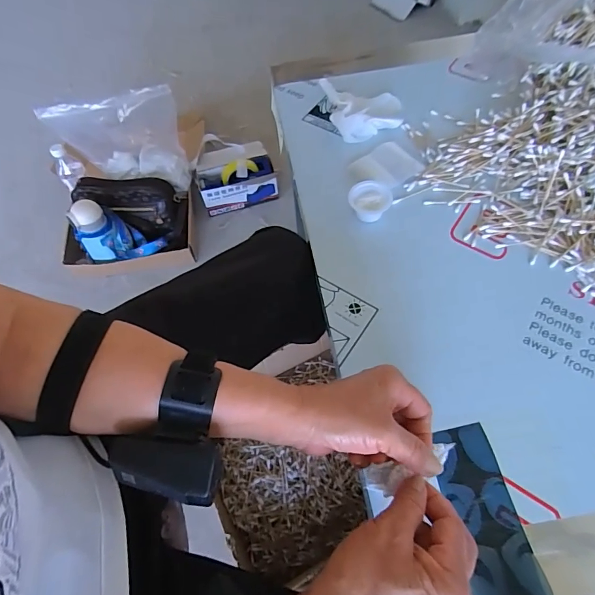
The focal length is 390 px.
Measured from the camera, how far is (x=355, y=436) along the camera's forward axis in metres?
0.268

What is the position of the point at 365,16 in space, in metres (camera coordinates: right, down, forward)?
(0.274, -1.127, 1.578)

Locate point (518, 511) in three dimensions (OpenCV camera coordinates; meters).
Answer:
(0.198, 0.191, 0.352)

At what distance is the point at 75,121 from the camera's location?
2.834 ft

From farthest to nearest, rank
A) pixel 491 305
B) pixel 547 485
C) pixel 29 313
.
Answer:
pixel 491 305 → pixel 547 485 → pixel 29 313

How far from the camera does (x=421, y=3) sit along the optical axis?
151.6cm

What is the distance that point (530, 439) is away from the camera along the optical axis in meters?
0.380

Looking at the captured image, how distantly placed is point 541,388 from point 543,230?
0.196 metres

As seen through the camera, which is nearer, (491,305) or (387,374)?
(387,374)

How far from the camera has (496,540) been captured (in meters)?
0.342

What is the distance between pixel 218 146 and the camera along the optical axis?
1159 millimetres

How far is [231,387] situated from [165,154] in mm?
911

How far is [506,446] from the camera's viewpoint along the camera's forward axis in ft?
1.240

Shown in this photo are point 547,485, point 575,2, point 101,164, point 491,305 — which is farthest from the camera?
point 101,164

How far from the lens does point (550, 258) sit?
1.531 feet

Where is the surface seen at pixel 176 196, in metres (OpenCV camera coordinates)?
(-0.317, -0.265, 1.029)

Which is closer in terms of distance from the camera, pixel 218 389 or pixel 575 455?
pixel 218 389

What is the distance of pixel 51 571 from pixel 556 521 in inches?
15.28

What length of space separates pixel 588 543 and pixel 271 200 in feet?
3.218

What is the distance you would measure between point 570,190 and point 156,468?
21.14 inches

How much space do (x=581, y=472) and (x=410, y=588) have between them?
0.800ft

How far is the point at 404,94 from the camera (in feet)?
2.191

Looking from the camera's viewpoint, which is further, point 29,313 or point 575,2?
point 575,2
